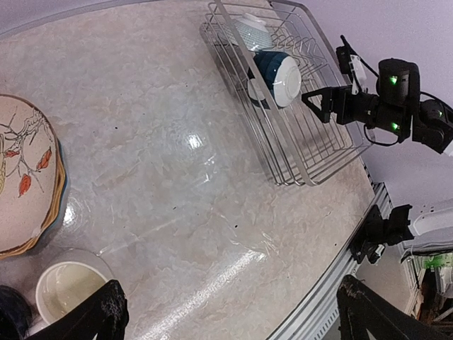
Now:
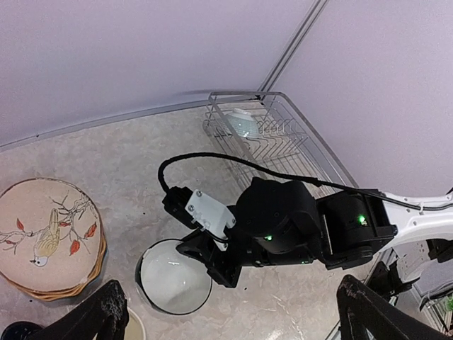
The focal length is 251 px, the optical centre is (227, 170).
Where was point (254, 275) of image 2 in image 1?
[247, 209]
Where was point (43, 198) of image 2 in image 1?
out of view
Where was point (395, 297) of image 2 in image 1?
[383, 246]
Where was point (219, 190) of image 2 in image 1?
[213, 100]
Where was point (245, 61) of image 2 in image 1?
out of view
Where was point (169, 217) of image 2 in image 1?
[148, 132]
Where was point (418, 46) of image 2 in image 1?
out of view
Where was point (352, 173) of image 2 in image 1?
hidden
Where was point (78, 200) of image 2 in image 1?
[30, 118]
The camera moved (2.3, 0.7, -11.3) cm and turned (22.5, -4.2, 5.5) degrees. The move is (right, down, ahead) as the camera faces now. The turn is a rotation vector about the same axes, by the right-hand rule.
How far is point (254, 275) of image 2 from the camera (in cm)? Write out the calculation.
Match in image 1: (247, 209)
Lens distortion: too large to triangulate
Depth ≈ 48.5 cm
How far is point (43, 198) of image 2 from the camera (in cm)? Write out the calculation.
Match in image 1: out of view, so can't triangulate
Depth ≈ 34.1 cm
